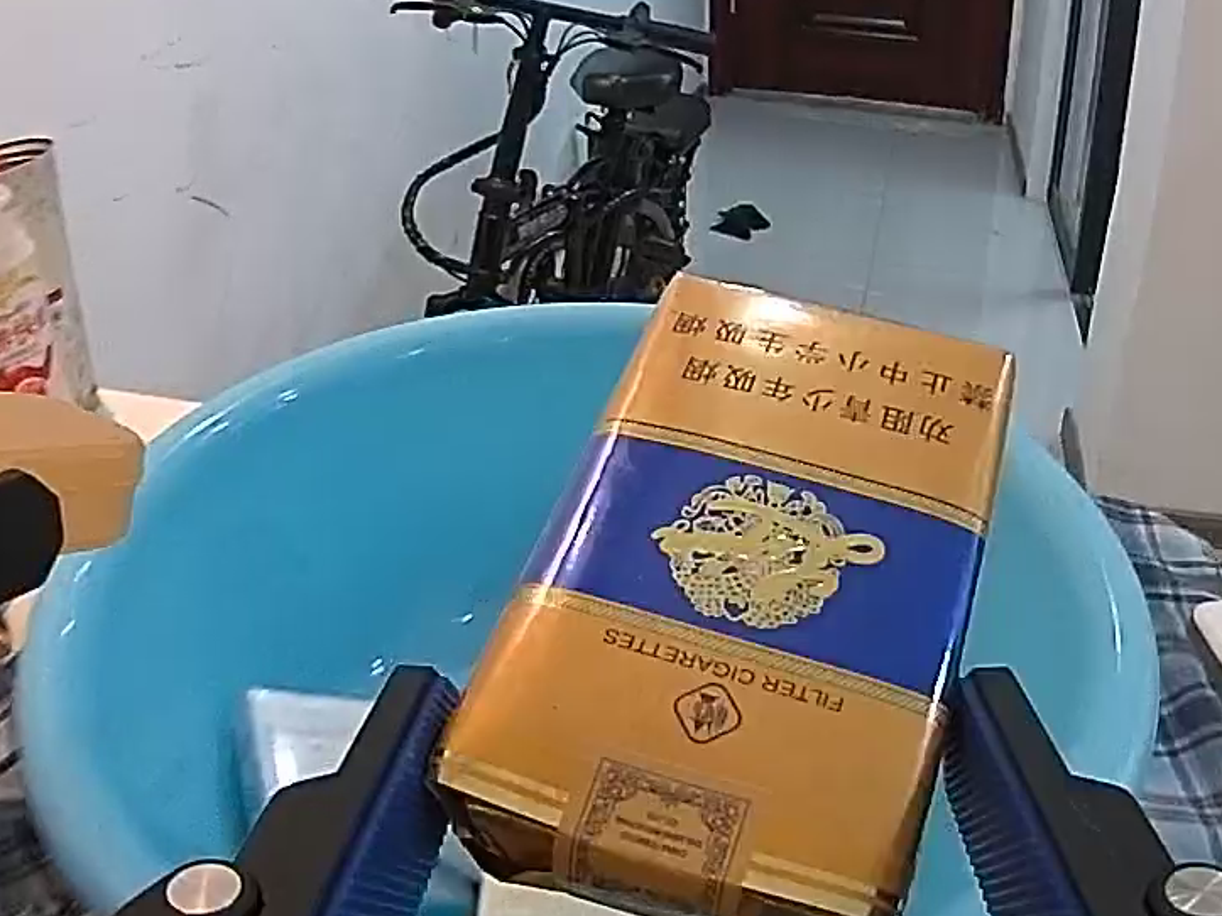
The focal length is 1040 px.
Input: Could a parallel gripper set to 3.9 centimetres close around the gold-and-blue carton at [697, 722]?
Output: No.
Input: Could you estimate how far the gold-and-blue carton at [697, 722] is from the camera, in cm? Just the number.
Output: 10.7
